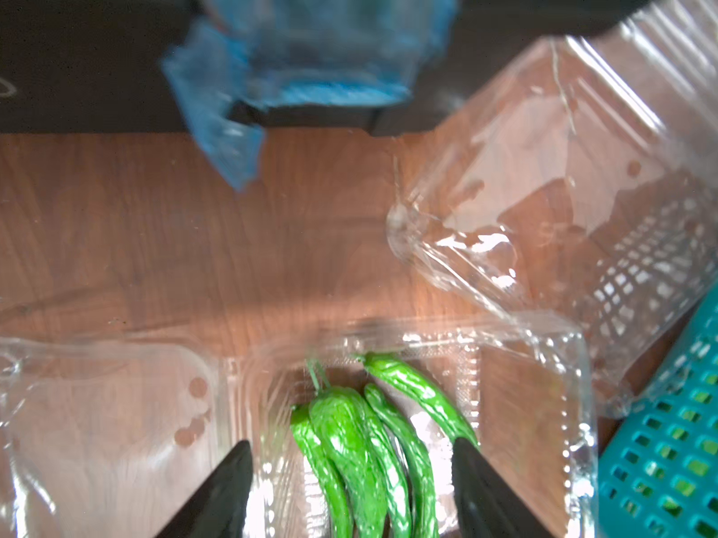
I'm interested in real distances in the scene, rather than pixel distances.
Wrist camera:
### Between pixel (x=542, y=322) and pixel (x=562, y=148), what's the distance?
91 millimeters.

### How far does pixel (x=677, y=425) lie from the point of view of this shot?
158 millimeters.

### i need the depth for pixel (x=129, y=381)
143 millimeters.

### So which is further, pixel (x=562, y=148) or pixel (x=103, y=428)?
Pixel (x=562, y=148).

